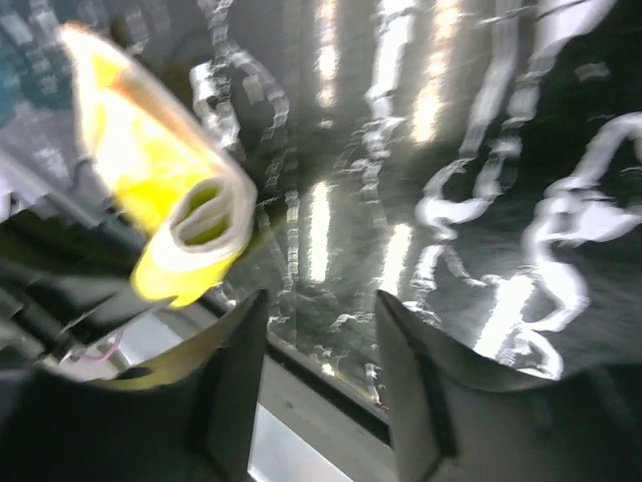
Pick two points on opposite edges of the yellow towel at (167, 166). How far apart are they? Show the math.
Real size ≈ 14.1 cm
Opposite edges: (124, 53), (212, 284)
Size in the image = √((212 - 124)² + (284 - 53)²) = 247 px
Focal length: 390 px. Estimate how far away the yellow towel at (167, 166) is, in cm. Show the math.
Depth = focal length · real size / size in the image = 390 · 14.1 / 247 = 22.3 cm
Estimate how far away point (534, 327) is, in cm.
15.4
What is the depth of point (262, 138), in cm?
19.1
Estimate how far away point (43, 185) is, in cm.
51.2
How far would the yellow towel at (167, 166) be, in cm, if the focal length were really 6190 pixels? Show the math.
Depth = focal length · real size / size in the image = 6190 · 14.1 / 247 = 353.4 cm
